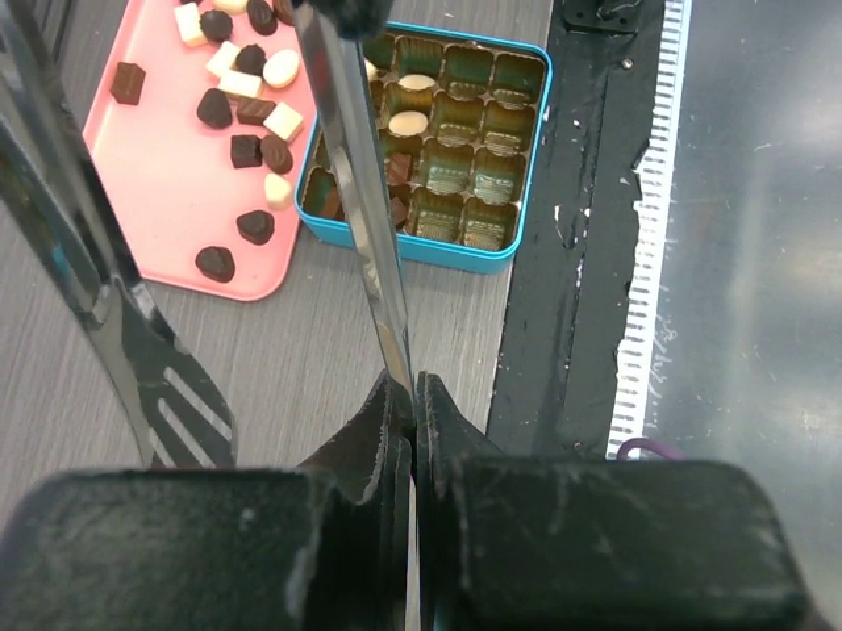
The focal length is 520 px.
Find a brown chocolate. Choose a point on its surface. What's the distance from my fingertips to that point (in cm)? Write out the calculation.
Where the fingertips would meet: pixel (410, 381), depth: about 14.9 cm
Brown chocolate: pixel (126, 86), depth: about 47.6 cm
Forward = object depth - fingertip depth = 47.6 - 14.9 = 32.7 cm
Right of the fingertips: about -27.1 cm
Down from the fingertips: about -23.5 cm
Total distance = sqrt(forward^2 + right^2 + down^2) = sqrt(32.7^2 + (-27.1)^2 + (-23.5)^2) = 48.5 cm
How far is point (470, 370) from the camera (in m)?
0.442
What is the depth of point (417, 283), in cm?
45.4
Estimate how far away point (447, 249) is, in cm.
40.2
